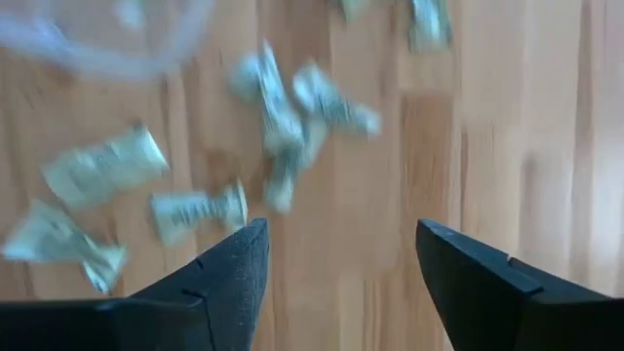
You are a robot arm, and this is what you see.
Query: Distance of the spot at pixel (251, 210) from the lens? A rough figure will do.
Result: The spot at pixel (251, 210) sits about 8 in away.
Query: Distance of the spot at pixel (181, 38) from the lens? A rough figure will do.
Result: The spot at pixel (181, 38) sits about 7 in away.
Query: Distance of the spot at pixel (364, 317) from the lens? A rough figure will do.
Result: The spot at pixel (364, 317) sits about 8 in away.
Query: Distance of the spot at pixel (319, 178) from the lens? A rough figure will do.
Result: The spot at pixel (319, 178) sits about 8 in away.
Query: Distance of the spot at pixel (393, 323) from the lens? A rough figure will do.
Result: The spot at pixel (393, 323) sits about 9 in away.
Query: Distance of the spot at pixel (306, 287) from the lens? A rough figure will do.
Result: The spot at pixel (306, 287) sits about 8 in away.
